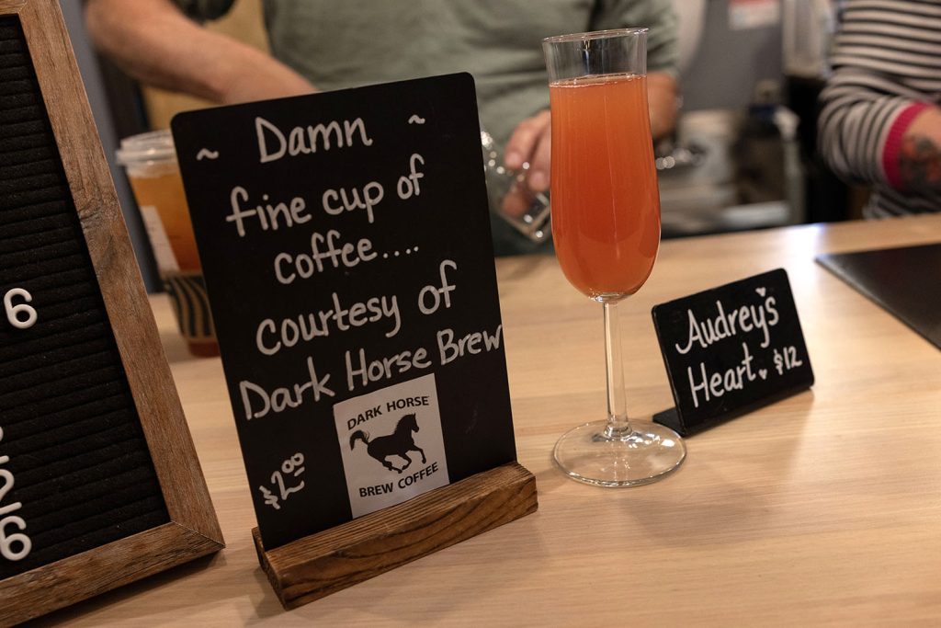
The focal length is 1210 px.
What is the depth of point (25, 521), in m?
0.521
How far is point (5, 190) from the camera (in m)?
0.515
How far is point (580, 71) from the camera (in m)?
0.593
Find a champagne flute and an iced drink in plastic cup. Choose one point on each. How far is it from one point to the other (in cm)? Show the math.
Champagne flute: pixel (606, 232), depth ≈ 60.1 cm
Iced drink in plastic cup: pixel (169, 233), depth ≈ 75.5 cm
Gap in the image plane ≈ 25.6 cm
Depth gap = 75.5 - 60.1 = 15.4 cm
Straight-line distance = sqrt(gap in the image plane^2 + depth gap^2) = sqrt(25.6^2 + 15.4^2) = 29.9 cm
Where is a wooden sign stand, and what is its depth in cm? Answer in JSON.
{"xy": [396, 533], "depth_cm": 54.5}
